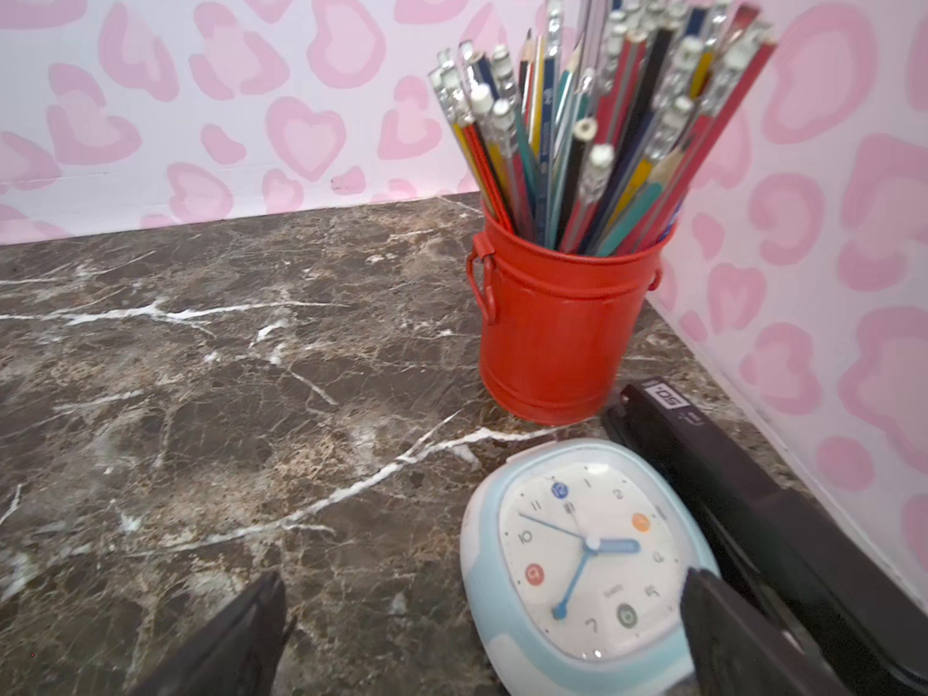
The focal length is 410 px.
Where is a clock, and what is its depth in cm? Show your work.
Position in the image: (582, 542)
Opposite edges: (461, 567), (716, 567)
Size in pixels = 716 − 461 = 255 px
Actual size ≈ 10.3 cm
Depth = focal length × actual size ÷ size in pixels = 410 × 10.3 ÷ 255 = 16.6 cm
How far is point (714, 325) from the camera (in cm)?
35.6
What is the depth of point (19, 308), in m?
0.30
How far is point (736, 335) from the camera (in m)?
0.34
